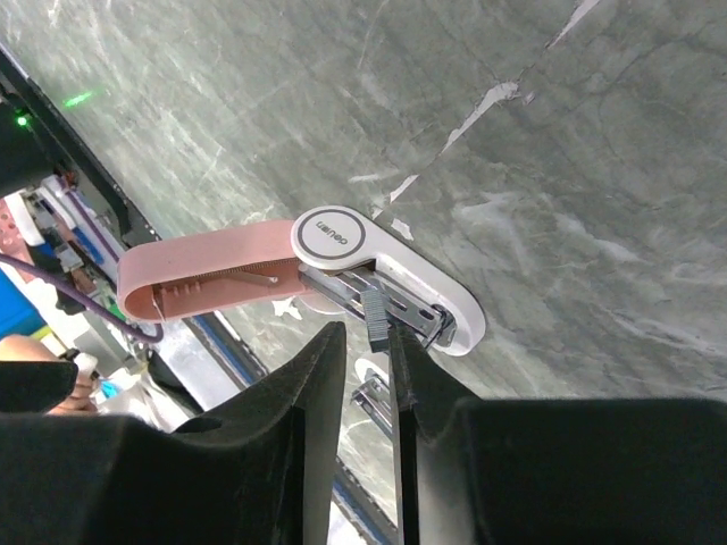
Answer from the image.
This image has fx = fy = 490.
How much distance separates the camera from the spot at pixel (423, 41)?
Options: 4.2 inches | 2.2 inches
4.2 inches
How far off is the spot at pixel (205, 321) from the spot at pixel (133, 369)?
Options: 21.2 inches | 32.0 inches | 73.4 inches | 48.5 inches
32.0 inches
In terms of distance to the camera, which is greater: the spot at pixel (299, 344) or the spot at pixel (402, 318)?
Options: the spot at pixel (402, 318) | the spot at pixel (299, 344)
the spot at pixel (299, 344)
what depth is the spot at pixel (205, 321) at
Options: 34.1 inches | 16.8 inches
16.8 inches
